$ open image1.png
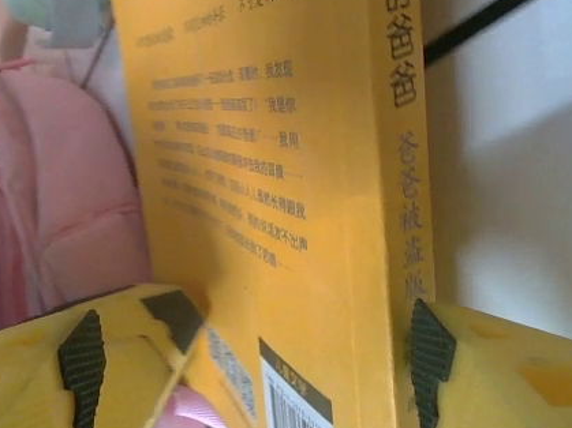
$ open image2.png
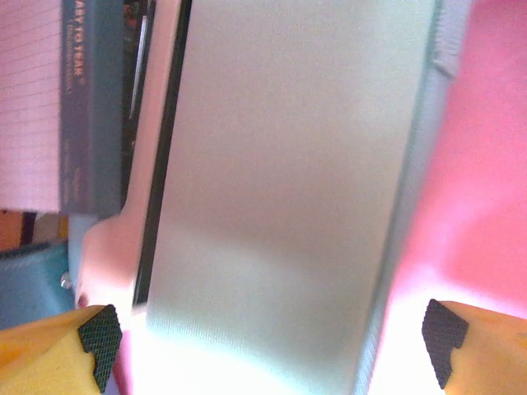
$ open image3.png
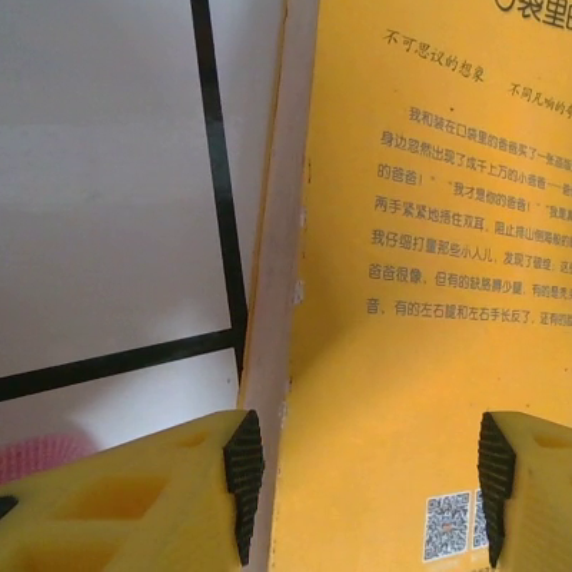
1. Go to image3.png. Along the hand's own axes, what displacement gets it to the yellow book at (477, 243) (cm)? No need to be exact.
That's 3 centimetres right, 1 centimetre up and 5 centimetres forward.
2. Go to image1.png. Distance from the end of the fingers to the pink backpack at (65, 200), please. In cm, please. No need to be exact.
About 19 centimetres.
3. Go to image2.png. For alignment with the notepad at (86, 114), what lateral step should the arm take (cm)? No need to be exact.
My estimate is 6 centimetres left.
